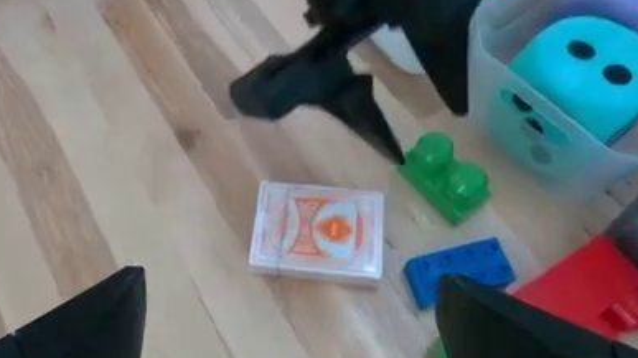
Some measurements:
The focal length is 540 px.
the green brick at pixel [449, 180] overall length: 2.5in
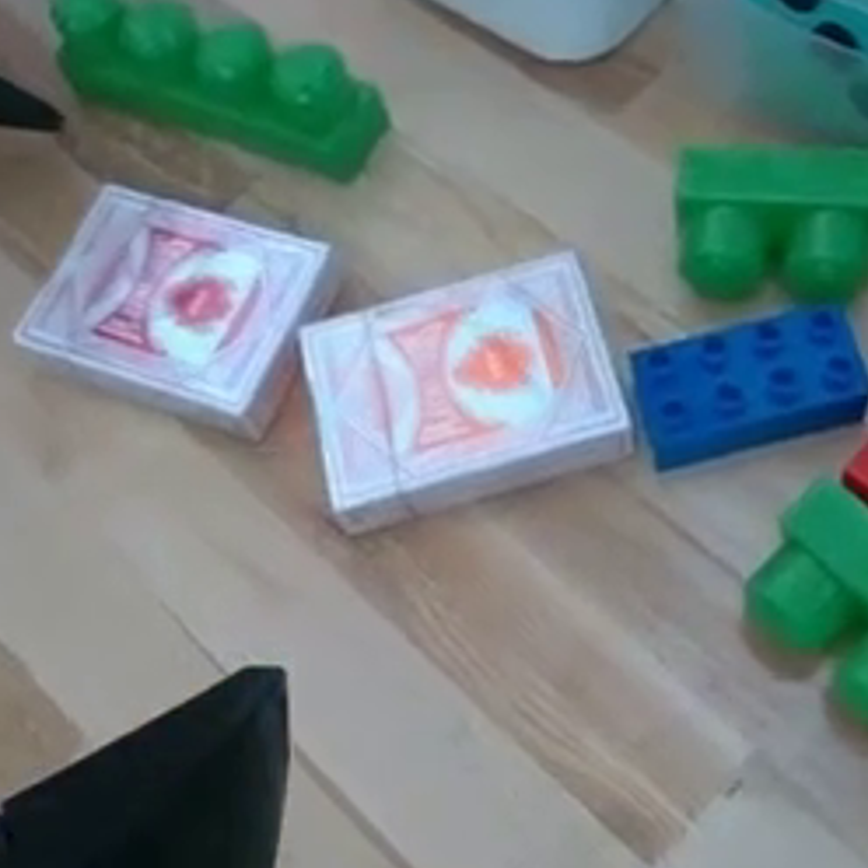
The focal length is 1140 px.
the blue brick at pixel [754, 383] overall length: 2.5in
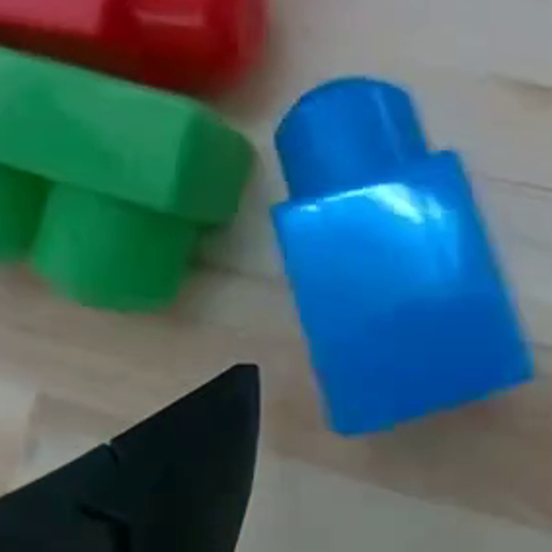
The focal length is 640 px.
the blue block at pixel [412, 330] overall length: 2.3in
